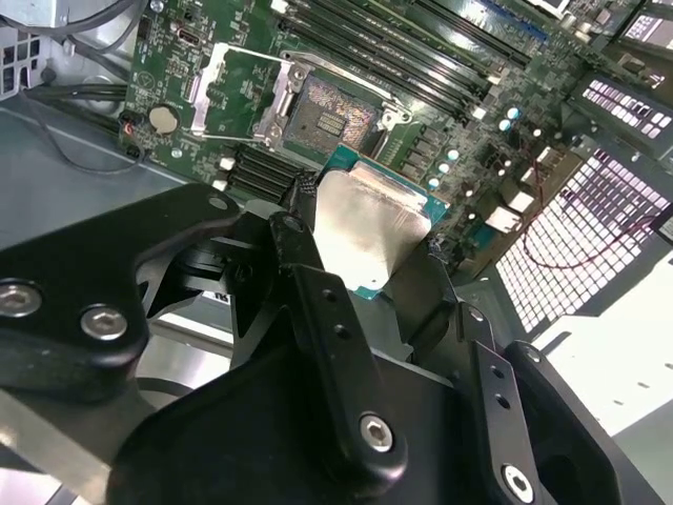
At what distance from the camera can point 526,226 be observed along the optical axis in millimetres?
315

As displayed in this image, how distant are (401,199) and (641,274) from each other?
0.151 metres

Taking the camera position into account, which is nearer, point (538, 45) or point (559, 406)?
point (559, 406)

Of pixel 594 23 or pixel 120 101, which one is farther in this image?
pixel 120 101

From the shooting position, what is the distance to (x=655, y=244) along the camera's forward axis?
210 millimetres

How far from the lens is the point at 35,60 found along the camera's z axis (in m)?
0.289

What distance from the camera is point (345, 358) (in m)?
0.072

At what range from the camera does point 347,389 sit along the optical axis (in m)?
0.066

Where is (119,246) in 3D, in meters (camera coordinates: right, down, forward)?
(-0.039, -0.001, 0.075)

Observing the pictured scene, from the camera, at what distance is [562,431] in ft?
0.299

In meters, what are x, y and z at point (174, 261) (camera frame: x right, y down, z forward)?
(-0.038, 0.003, 0.099)

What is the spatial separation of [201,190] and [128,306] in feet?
0.150

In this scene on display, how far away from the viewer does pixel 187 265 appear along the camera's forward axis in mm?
101

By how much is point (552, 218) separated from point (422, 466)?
0.272 m

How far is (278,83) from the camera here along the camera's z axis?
28.2cm

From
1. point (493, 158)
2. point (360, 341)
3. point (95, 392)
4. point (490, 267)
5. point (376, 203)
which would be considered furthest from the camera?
point (490, 267)

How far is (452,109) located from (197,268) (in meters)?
0.251

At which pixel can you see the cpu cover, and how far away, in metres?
(233, 88), 0.296 metres
